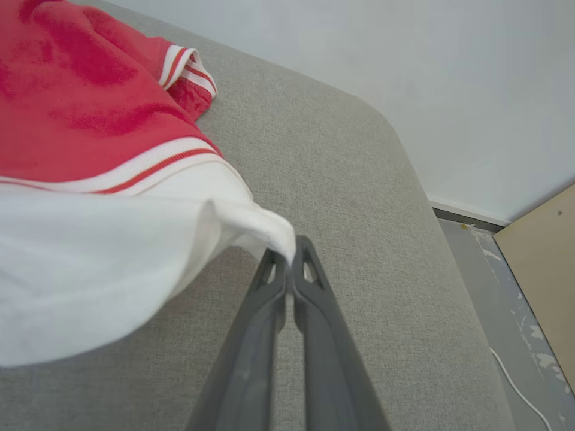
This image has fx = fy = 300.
**Pixel (457, 346) and pixel (508, 215): which is further from the camera?**
Pixel (508, 215)

**checking depth order, pixel (559, 278) or pixel (323, 27) nearer the camera?**
Pixel (323, 27)

**If you stretched a string from pixel (559, 278) straight to pixel (356, 23), how long would it be?**
914mm

**What's the camera depth reading for pixel (553, 82)?**
595mm

